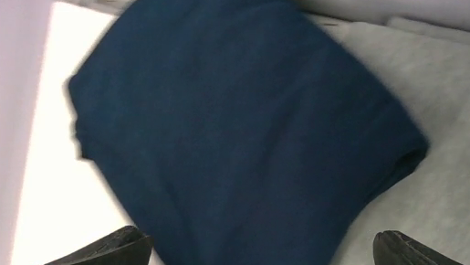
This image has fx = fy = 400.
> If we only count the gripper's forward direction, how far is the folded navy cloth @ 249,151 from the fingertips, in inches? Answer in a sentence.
The forward distance from the fingertips along the gripper's pointing direction to the folded navy cloth @ 249,151 is 4 inches.
